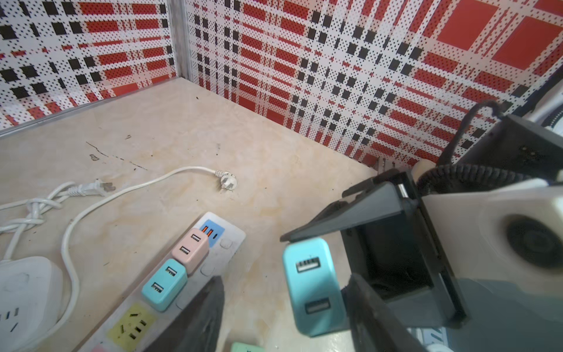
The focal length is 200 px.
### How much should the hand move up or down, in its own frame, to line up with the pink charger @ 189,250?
down 9.9 cm

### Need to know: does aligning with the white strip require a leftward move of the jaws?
yes

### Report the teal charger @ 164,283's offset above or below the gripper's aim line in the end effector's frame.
down 10.8 cm

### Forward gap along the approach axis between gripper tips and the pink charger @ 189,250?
roughly 11.8 cm

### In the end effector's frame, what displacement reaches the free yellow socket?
left 16.9 cm; down 15.2 cm; forward 6.6 cm

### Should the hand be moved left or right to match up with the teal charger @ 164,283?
left

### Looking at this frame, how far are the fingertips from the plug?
roughly 1.6 cm

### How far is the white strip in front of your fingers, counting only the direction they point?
roughly 16.6 cm

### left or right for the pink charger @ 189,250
left

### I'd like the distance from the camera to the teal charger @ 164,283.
roughly 21.5 cm

